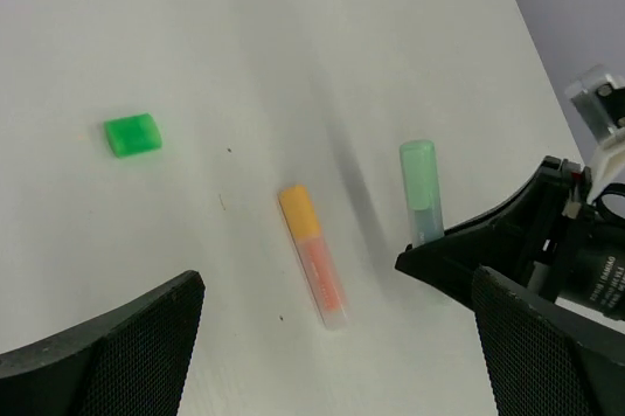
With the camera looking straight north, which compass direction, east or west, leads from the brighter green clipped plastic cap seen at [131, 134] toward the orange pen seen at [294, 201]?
east
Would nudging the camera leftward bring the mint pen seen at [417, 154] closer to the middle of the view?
no
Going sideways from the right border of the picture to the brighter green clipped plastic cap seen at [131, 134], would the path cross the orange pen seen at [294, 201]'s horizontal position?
yes
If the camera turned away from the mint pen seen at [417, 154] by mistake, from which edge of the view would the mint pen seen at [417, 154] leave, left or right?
right
